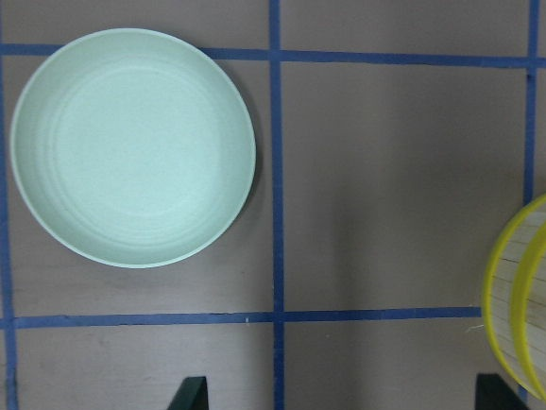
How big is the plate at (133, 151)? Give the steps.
True size: about 20.0 cm
Opposite edges: (11, 147), (254, 147)
Apparent size = 254 - 11 = 243 px
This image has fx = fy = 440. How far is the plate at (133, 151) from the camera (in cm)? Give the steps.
Depth = focal length * true size / apparent size = 440 * 20.0 / 243 = 36.2 cm
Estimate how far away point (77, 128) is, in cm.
38.2
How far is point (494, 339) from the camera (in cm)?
41.2
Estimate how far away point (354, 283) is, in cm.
41.6
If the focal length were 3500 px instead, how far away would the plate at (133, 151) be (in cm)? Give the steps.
Depth = focal length * true size / apparent size = 3500 * 20.0 / 243 = 288.1 cm
